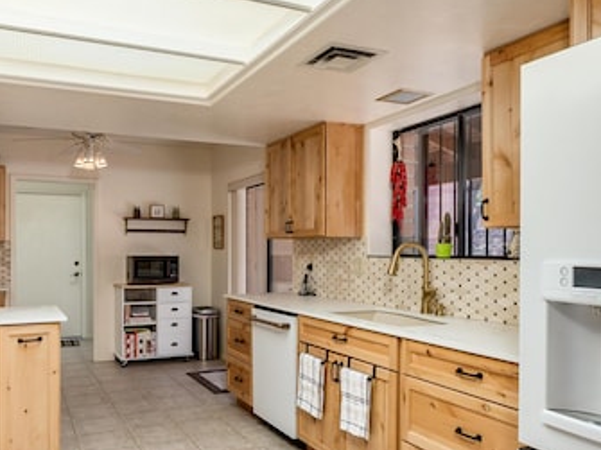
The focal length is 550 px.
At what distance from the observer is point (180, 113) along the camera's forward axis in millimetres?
3586

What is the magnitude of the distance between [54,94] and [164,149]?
10.8 ft

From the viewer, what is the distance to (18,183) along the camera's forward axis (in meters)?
6.02

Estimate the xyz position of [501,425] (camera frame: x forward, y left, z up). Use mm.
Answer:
(1990, -712, -721)

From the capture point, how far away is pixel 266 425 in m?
3.77

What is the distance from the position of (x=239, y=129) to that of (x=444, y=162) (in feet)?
4.89

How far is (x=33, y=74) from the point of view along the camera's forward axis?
113 inches

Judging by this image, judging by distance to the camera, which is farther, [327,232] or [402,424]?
[327,232]

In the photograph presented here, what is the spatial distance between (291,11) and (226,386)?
11.2ft

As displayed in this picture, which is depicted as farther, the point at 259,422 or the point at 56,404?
the point at 259,422

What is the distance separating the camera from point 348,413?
2.77 metres

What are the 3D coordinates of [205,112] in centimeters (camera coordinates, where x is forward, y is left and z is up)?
(355, 62, 72)

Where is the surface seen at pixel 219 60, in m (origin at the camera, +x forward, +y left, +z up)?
(2.76, 0.41, 0.81)

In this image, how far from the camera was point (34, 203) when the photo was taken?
696cm

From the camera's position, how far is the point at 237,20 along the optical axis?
101 inches

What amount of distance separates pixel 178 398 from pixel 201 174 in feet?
9.73

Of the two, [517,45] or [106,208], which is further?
[106,208]

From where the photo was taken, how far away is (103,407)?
13.4 feet

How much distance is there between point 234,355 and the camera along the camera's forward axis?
4.30m

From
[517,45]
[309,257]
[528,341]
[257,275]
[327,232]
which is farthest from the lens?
[257,275]

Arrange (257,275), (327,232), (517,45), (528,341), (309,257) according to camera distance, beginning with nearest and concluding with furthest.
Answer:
(528,341) < (517,45) < (327,232) < (309,257) < (257,275)

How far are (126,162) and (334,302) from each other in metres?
3.30

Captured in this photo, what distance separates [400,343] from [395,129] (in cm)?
185
